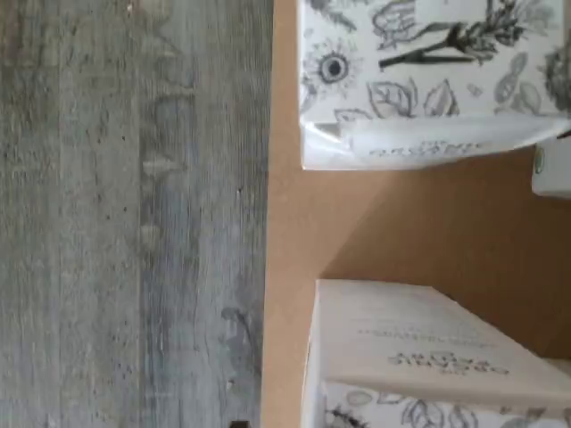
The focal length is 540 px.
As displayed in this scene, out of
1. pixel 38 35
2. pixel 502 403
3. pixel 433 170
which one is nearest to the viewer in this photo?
pixel 502 403

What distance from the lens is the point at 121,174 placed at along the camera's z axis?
1.219 feet

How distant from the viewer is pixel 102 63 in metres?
0.37

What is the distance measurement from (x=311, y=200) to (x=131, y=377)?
0.19 m

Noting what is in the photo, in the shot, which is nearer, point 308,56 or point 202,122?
point 308,56

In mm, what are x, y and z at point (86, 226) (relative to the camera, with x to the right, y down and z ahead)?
(-142, 1, 373)

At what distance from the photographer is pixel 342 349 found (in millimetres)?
151

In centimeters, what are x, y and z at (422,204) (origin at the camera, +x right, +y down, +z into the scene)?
(7.2, -1.1, 29.9)

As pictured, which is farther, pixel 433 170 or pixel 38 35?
pixel 38 35

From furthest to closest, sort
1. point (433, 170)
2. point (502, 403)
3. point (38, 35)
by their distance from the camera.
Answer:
point (38, 35)
point (433, 170)
point (502, 403)

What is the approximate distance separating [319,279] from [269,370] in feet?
0.20

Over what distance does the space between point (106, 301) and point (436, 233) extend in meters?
0.23

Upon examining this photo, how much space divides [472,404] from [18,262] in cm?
34.4

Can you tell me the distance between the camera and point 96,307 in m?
0.38

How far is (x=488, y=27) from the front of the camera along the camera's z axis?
112 mm

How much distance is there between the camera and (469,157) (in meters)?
0.30

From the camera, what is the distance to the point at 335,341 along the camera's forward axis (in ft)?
0.52

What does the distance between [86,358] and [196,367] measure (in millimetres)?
77

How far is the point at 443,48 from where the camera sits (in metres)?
0.11

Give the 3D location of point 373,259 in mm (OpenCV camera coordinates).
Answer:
(45, 20, 302)

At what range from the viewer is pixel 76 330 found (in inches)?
14.81

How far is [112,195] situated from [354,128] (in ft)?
0.95

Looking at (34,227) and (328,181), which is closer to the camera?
(328,181)
